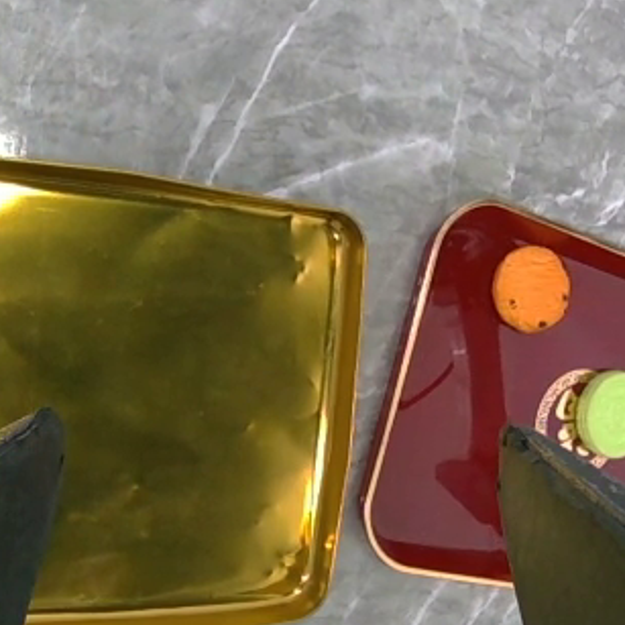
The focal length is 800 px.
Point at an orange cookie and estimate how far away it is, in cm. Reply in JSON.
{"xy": [530, 281], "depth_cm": 37.3}
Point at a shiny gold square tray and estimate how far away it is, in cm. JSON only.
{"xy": [182, 316], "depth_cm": 31.7}
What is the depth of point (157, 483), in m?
0.320
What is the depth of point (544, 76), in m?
0.377
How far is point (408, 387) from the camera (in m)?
0.358
